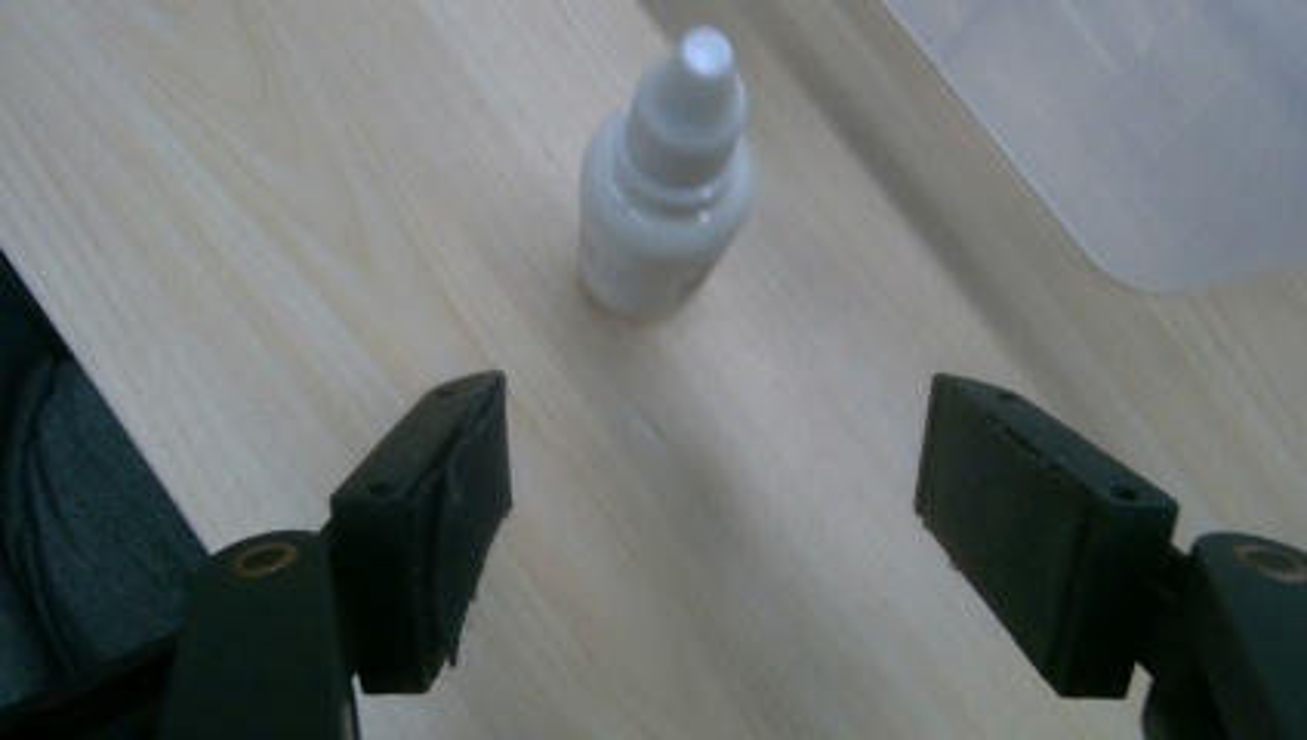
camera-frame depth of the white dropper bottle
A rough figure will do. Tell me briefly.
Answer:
The camera is 110 millimeters from the white dropper bottle.
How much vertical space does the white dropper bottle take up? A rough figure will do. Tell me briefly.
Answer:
Its top is 72 millimeters up.
